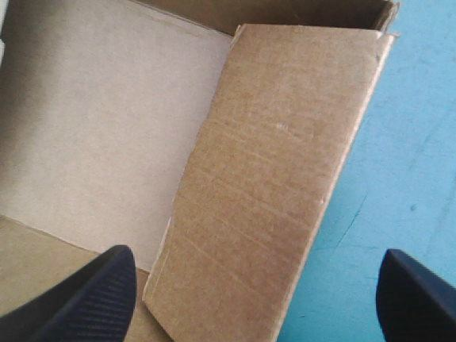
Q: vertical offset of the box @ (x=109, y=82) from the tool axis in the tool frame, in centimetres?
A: up 3 centimetres
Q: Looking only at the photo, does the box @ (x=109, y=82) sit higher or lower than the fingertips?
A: higher
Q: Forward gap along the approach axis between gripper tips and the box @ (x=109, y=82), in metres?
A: 0.18 metres
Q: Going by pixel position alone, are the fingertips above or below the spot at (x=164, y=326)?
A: above
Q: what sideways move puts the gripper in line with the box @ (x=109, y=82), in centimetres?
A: left 10 centimetres
